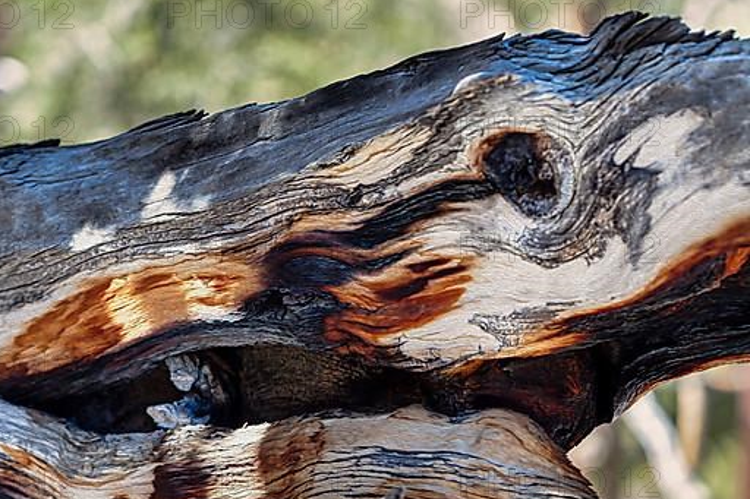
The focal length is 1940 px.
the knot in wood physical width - 3.8 cm.
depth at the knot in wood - 109.1 cm.
